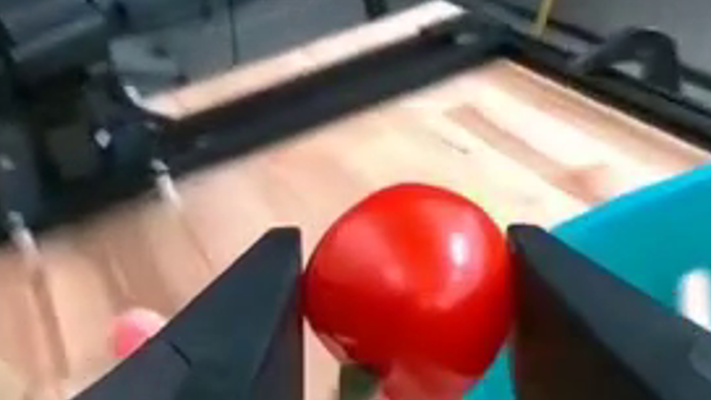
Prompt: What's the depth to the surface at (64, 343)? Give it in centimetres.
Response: 49.6 centimetres

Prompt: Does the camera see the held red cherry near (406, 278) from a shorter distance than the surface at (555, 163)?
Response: Yes

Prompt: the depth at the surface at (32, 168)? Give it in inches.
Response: 24.6 inches

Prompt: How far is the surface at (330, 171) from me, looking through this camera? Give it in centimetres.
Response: 61.2 centimetres

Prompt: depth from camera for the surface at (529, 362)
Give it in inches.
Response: 3.7 inches

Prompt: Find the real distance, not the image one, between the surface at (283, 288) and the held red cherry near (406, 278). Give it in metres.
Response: 0.014 metres

